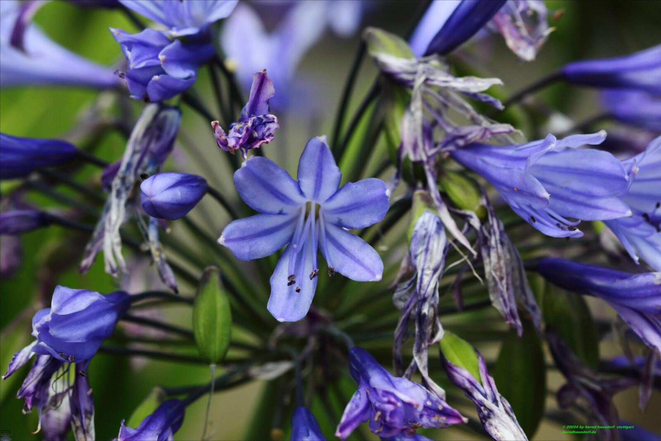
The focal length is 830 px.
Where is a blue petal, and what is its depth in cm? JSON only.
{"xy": [287, 292], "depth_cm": 19.4}
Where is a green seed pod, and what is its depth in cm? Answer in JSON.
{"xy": [211, 317], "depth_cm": 20.8}
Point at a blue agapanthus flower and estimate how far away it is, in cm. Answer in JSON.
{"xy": [305, 225], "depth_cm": 20.4}
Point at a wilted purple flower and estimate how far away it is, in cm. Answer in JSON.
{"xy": [422, 297], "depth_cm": 19.4}
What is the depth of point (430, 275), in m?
0.195
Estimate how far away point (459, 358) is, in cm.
19.8
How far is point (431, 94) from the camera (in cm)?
21.8
